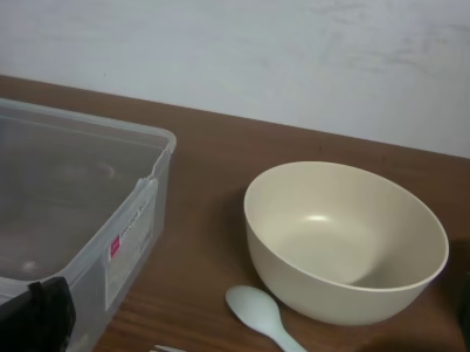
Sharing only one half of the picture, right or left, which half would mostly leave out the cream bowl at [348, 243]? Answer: left
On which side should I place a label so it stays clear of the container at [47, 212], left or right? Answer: right
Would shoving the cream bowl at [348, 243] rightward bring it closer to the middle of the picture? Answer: no
